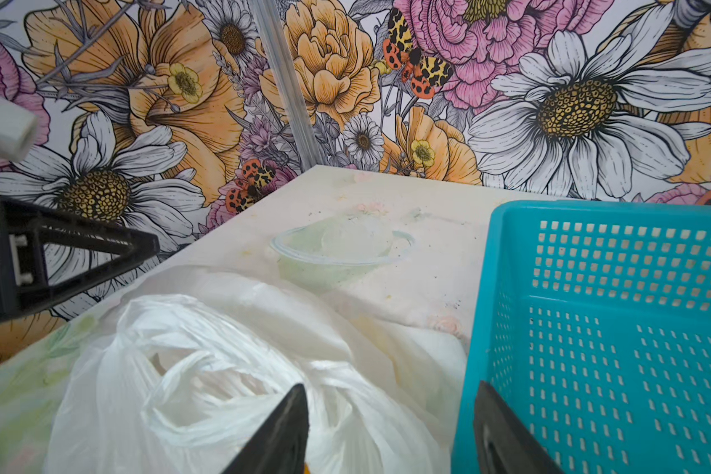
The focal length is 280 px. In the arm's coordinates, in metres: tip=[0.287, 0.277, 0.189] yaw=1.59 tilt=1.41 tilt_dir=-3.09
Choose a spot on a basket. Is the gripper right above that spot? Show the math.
Basket: pixel (638, 334)
Going straight down, the gripper lands: below the image
Error right in the image ≈ 0.223 m
Error up in the image ≈ 0.127 m
Image right, in the arm's axes = (cos(yaw), sin(yaw)) = (cos(1.59), sin(1.59)) = (-0.019, 1.000)
Image up, in the arm's axes = (-sin(yaw), cos(yaw)) = (-1.000, -0.019)
Move = error right × image right + error up × image up = 0.223 × (-0.019, 1.000) + 0.127 × (-1.000, -0.019) = (-0.131, 0.221) m
New position = tip + move = (0.287, 0.277) + (-0.131, 0.221) = (0.156, 0.498) m
Length of the move = √((-0.131)² + 0.221²) = 0.257 m
Lined up (within 0.02 m)? 0.257 ≥ 0.02, so no
